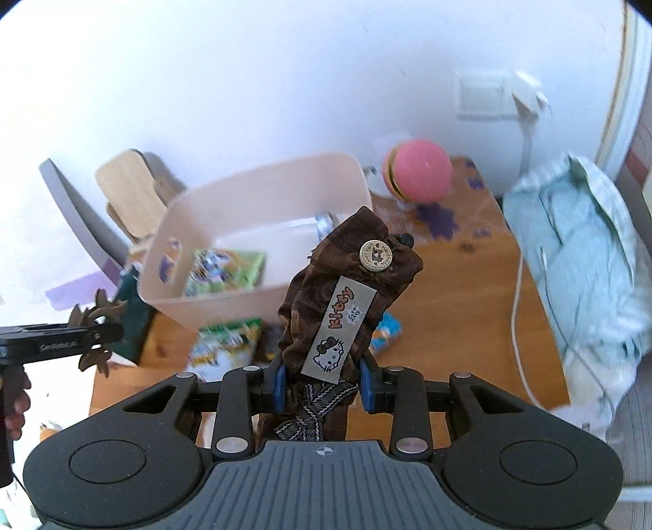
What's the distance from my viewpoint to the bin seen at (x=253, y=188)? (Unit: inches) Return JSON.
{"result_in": 17.0}
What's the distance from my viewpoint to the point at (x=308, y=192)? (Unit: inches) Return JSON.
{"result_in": 17.1}
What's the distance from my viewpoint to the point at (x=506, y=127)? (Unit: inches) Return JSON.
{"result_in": 17.1}
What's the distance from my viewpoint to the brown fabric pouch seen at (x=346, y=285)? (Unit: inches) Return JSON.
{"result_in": 4.1}
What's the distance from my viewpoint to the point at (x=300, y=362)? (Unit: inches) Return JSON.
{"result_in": 4.1}
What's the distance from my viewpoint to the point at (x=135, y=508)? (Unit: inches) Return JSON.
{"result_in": 1.3}
